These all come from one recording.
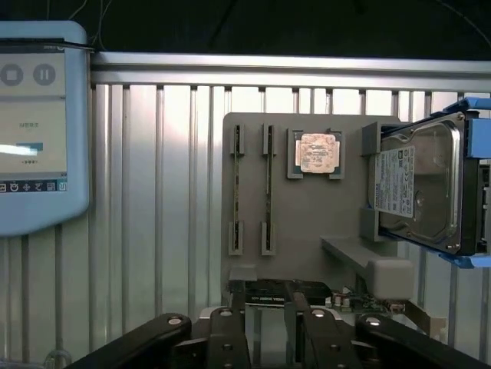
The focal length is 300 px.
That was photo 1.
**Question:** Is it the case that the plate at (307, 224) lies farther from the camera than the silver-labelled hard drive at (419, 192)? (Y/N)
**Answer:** Y

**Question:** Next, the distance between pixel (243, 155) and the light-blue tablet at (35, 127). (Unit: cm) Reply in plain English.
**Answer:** In the real scene, pixel (243, 155) and the light-blue tablet at (35, 127) are separated by 22.7 centimetres, point to point.

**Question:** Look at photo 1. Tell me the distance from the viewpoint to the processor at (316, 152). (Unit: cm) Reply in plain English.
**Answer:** The scene depth at the processor at (316, 152) is 33.7 centimetres.

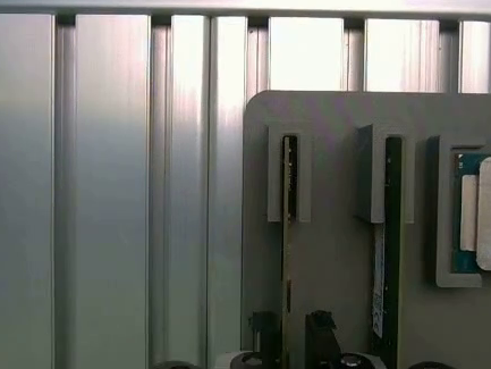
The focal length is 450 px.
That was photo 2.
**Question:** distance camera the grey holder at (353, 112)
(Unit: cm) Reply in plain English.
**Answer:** The grey holder at (353, 112) appears at a camera distance of 17.7 centimetres.

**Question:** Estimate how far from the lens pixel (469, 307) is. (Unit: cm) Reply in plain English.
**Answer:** From the viewpoint of this photo, pixel (469, 307) is 17.7 centimetres away.

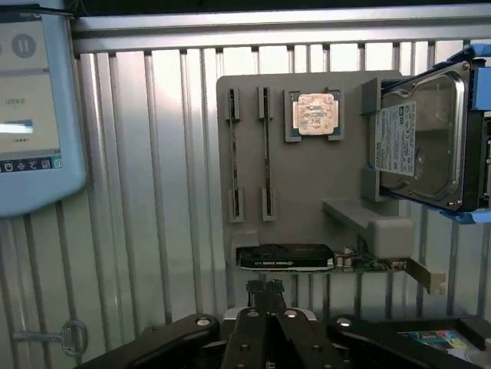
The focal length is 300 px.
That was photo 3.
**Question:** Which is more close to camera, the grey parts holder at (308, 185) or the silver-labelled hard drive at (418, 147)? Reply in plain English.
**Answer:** Comparing the grey parts holder at (308, 185) and the silver-labelled hard drive at (418, 147), the smaller distance from the camera belongs to the silver-labelled hard drive.

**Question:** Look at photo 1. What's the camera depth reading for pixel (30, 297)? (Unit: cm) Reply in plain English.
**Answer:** Along the camera's viewing axis, pixel (30, 297) is 35.6 centimetres out.

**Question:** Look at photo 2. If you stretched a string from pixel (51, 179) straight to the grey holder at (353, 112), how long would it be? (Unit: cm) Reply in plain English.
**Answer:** The straight-line distance between pixel (51, 179) and the grey holder at (353, 112) is 12.7 centimetres.

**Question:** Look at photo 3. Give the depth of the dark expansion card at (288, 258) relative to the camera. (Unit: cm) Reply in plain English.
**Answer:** The estimated depth of the dark expansion card at (288, 258) from the camera is 28.6 centimetres.

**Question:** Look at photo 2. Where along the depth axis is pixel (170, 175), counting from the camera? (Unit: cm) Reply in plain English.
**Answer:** The distance from the camera to pixel (170, 175) is 18.8 centimetres.

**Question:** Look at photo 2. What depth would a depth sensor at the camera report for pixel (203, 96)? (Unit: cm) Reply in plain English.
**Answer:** The camera's distance to pixel (203, 96) comes out to 18.6 centimetres.

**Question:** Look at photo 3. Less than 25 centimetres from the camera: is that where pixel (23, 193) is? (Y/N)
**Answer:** N

